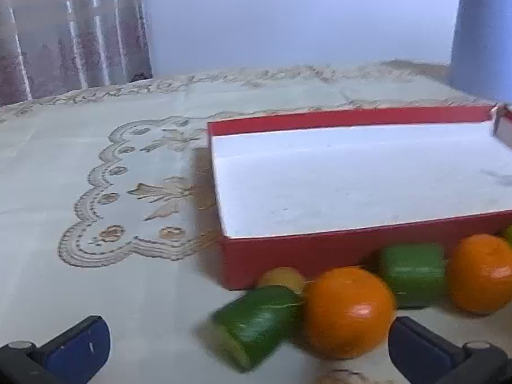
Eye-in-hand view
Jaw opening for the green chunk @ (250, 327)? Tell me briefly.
About 27 mm across.

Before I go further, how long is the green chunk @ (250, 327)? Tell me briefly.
Approximately 40 mm.

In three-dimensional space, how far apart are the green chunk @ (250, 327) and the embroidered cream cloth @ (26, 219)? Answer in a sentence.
I'd say 230 mm.

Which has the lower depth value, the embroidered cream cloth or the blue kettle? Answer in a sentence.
The embroidered cream cloth sits closer.

